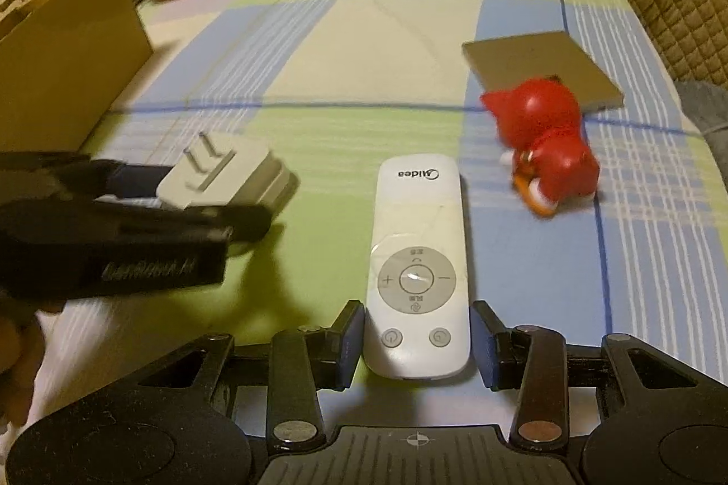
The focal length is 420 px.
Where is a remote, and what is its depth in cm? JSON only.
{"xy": [416, 327], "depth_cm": 13.6}
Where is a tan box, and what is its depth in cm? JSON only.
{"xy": [77, 49], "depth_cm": 25.6}
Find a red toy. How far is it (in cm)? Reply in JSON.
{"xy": [537, 115], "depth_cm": 19.7}
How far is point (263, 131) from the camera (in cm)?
26.2
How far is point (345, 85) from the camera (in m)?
0.28
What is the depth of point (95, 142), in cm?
28.4
